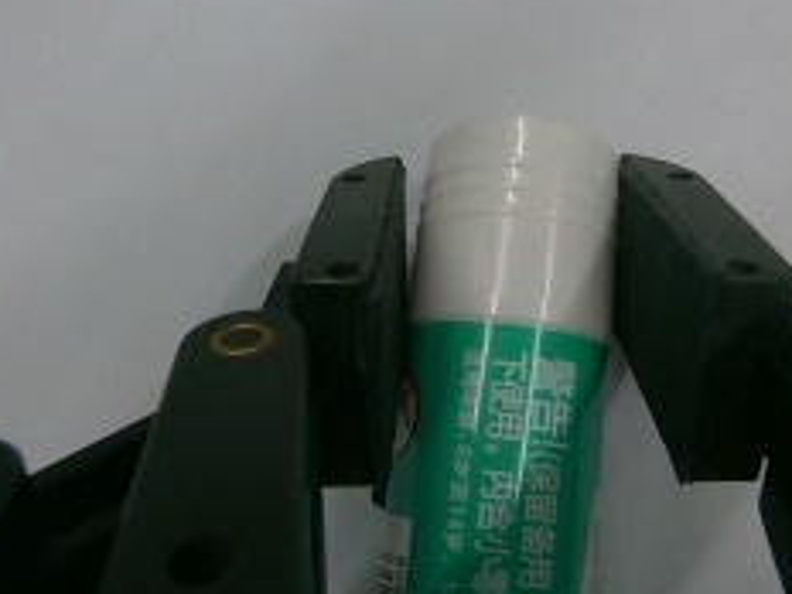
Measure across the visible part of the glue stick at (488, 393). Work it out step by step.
Real span ≈ 2.0 cm
Endpoints: (408, 384), (598, 406)
Apparent span = √((598 − 408)² + (406 − 384)²) = 191 px
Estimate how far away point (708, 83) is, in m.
0.121
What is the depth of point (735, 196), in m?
0.115
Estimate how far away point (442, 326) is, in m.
0.079
